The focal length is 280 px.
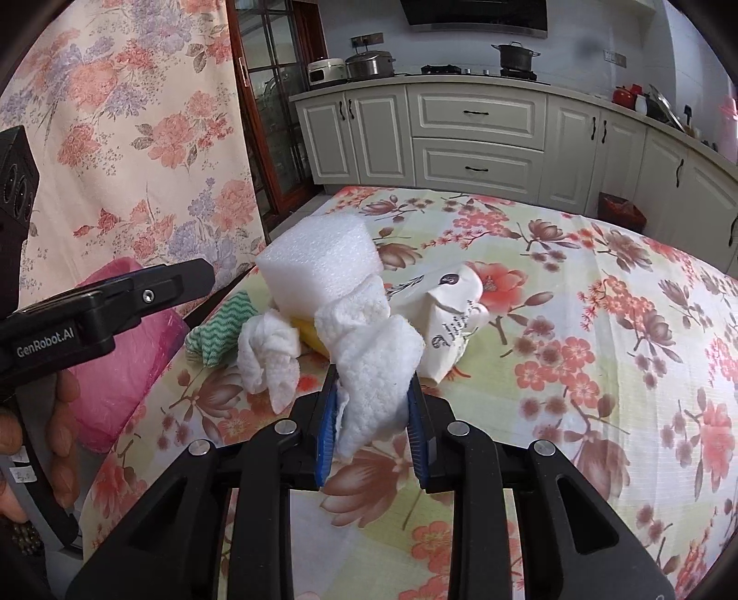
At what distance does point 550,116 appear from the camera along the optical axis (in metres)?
0.950

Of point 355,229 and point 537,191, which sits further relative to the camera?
point 537,191

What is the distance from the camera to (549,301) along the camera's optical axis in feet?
0.699

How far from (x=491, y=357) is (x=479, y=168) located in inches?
58.44

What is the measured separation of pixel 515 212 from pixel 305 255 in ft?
0.950

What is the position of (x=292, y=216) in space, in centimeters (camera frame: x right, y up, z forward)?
(-53.0, 60.0, 181.8)

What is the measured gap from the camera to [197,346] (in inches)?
8.40

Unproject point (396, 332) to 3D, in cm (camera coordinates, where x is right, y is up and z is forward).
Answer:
(1.0, -1.1, 11.1)

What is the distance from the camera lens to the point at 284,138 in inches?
70.41

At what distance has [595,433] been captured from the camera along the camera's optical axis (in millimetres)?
129

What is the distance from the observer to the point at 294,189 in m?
1.957

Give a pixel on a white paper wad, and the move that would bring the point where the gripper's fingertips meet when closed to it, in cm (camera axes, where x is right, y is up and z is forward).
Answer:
(373, 369), offset (0.0, 1.3, -2.7)

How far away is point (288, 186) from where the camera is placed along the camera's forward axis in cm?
196.0

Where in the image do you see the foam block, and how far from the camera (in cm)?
(320, 265), 16.3 cm

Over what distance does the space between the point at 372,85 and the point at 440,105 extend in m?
0.395

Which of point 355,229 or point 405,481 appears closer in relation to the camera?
point 405,481

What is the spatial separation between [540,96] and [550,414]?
1487mm

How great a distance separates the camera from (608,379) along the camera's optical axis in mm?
151

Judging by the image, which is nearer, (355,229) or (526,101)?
(355,229)
